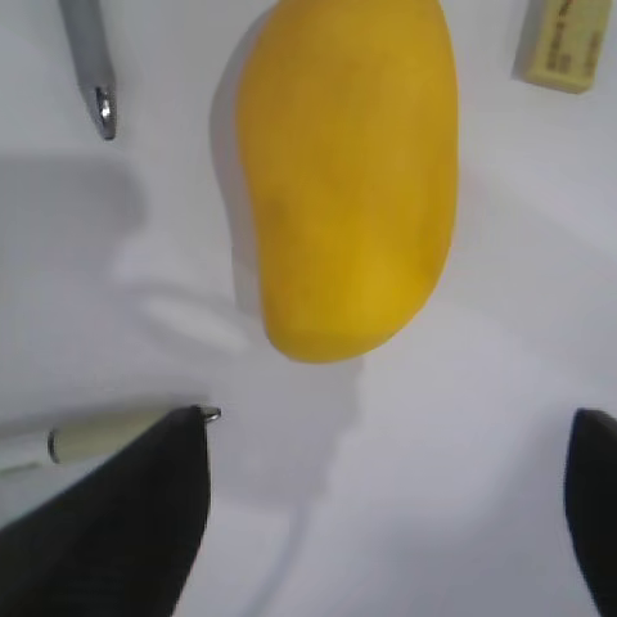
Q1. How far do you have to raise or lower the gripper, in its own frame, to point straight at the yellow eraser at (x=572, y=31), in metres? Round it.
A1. up: 0.08

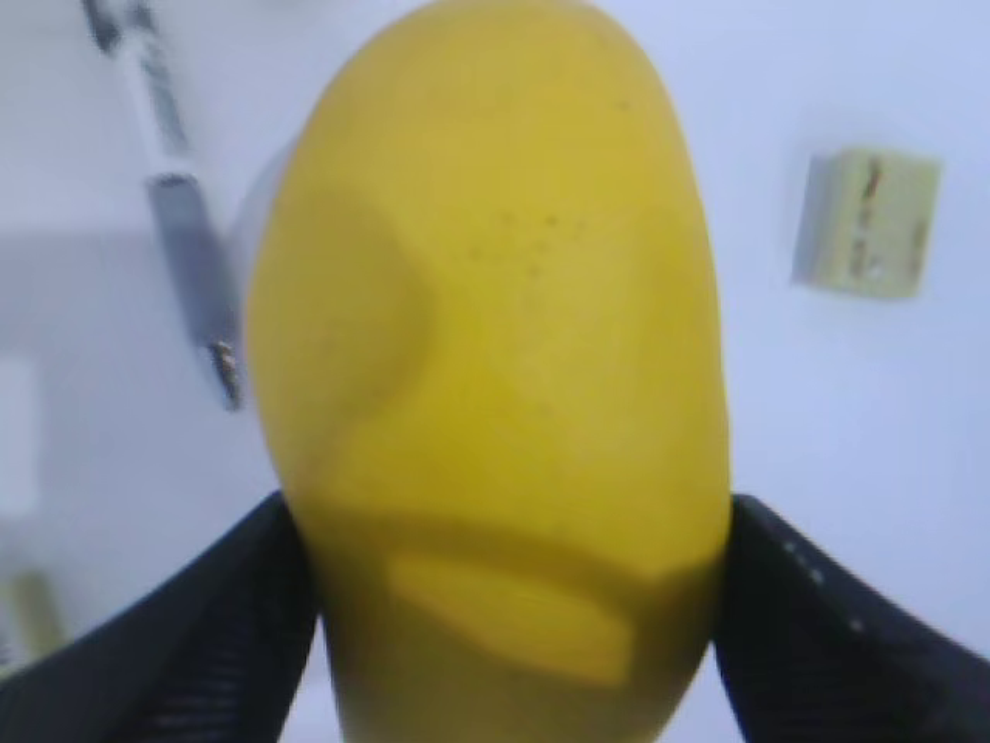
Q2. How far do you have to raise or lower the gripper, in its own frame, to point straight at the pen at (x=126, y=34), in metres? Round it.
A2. up: 0.08

